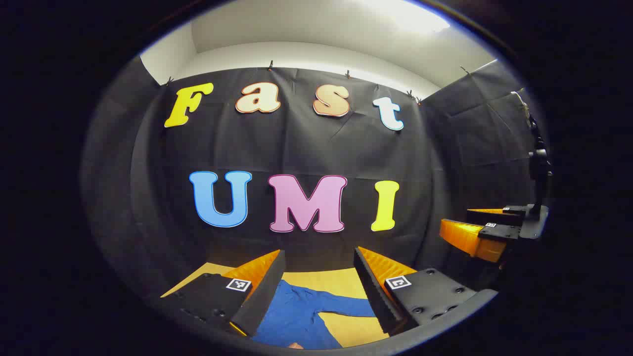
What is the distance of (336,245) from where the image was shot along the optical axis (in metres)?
0.756

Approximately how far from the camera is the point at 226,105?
2.239ft

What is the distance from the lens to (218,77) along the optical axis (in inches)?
26.89

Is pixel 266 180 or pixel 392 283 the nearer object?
pixel 392 283

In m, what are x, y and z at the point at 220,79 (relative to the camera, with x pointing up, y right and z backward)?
(0.768, -0.637, -0.684)

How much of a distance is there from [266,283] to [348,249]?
30.82 inches

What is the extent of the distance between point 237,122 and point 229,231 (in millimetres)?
629

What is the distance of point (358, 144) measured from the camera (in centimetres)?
78.2

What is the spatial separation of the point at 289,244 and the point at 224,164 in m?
0.543

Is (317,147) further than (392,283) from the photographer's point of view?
Yes

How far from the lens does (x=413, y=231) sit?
0.789 meters

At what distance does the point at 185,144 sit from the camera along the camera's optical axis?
646 mm

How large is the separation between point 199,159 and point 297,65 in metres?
0.903

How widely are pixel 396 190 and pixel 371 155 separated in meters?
0.259

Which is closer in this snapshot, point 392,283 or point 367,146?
point 392,283

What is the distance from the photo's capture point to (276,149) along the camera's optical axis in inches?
27.94

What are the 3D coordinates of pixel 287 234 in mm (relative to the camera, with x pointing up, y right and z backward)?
(-290, -144, -723)

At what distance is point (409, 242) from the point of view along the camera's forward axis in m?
0.785

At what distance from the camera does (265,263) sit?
0.108m

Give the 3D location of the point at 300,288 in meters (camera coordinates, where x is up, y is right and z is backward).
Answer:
(-0.531, -0.073, -0.545)

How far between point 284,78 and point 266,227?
36.52 inches
